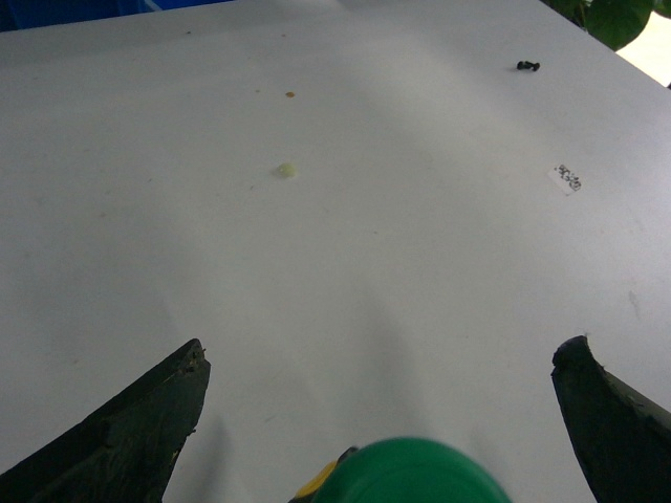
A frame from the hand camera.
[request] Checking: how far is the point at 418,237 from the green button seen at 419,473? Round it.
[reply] About 15 centimeters
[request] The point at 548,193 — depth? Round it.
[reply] About 24 centimeters
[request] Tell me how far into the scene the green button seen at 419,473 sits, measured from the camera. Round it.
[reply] About 7 centimeters
